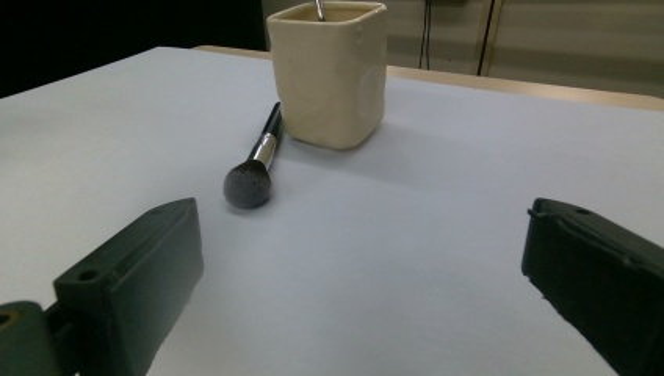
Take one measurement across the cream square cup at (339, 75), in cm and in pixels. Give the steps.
Real span ≈ 9.7 cm
Opposite edges: (274, 75), (386, 75)
Span in pixels = 386 - 274 = 112 px
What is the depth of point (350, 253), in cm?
21.3
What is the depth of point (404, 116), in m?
0.357
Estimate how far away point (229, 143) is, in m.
0.334
